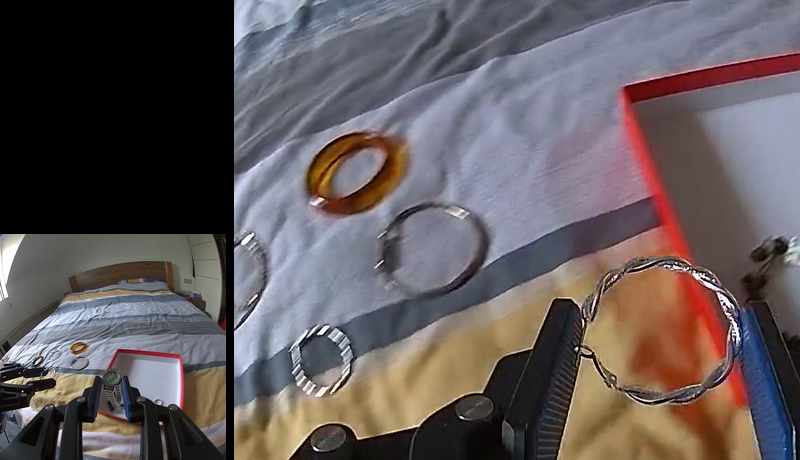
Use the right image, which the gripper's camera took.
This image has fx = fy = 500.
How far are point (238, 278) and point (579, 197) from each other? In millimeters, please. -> 255 mm
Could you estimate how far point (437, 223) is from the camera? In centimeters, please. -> 32.2 cm
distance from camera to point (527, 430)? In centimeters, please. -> 8.0 cm
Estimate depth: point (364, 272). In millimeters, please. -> 308 mm
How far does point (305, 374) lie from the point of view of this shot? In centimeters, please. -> 27.5 cm
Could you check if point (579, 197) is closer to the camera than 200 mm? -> no
